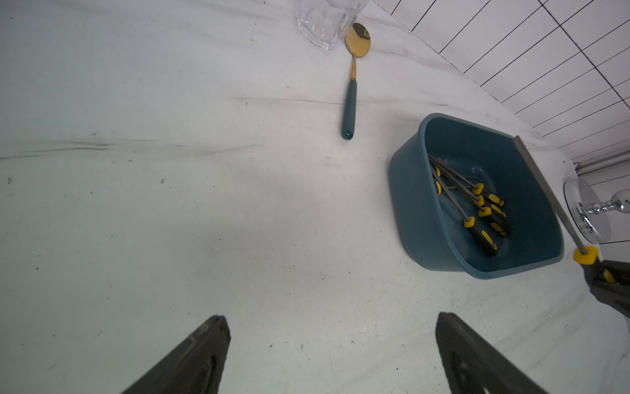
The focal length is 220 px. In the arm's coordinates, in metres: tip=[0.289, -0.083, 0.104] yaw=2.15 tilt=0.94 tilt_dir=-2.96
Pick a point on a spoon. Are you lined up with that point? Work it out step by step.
Spoon: at (357, 37)
Spot straight below the gripper: (269, 308)
Gap right in the picture ≈ 0.087 m
Gap up in the picture ≈ 0.314 m
Picture right, in the arm's axes = (cos(yaw), sin(yaw)) = (cos(2.15), sin(2.15)) = (-0.547, 0.837)
Picture up, in the arm's axes = (-sin(yaw), cos(yaw)) = (-0.837, -0.547)
Move = gap right × picture right + gap up × picture up = 0.087 × (-0.547, 0.837) + 0.314 × (-0.837, -0.547) = (-0.310, -0.099) m
New position = tip + move = (0.289, -0.083) + (-0.310, -0.099) = (-0.021, -0.182) m
Distance to move = √((-0.310)² + (-0.099)²) = 0.325 m
Lined up (within 0.02 m)? 0.325 ≥ 0.02, so no
